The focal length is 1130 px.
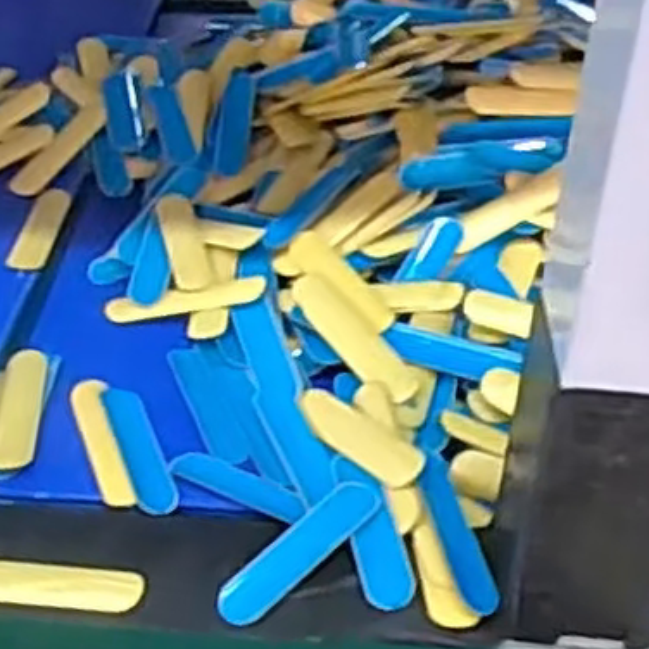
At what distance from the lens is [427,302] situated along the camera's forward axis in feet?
1.365

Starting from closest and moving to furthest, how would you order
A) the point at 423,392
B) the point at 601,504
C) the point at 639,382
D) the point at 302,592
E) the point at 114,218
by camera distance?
the point at 639,382, the point at 601,504, the point at 302,592, the point at 423,392, the point at 114,218

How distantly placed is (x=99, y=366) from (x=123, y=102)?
0.168 metres

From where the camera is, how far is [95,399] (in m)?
0.403

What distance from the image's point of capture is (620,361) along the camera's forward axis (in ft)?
0.849

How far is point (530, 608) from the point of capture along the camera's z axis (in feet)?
1.034

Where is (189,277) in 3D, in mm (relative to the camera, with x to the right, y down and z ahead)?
(-54, -19, 444)

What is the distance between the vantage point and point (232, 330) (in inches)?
16.81

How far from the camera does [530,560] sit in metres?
0.304

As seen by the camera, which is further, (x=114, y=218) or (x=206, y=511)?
(x=114, y=218)

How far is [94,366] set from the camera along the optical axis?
0.418 m

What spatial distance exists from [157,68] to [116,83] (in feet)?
0.072

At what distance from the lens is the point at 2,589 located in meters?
0.333

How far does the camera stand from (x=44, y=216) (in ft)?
1.611

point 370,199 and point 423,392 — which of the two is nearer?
point 423,392

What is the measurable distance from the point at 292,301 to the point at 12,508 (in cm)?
13.1

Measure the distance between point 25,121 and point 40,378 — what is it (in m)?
0.166

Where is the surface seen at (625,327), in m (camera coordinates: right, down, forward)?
(0.066, 0.001, 0.253)

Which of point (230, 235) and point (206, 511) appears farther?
point (230, 235)

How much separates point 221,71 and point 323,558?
29.3cm

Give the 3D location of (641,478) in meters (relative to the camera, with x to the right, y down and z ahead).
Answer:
(0.077, 0.038, 0.282)

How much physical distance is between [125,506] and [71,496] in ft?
0.062

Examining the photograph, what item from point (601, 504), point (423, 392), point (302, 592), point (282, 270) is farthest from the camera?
point (282, 270)
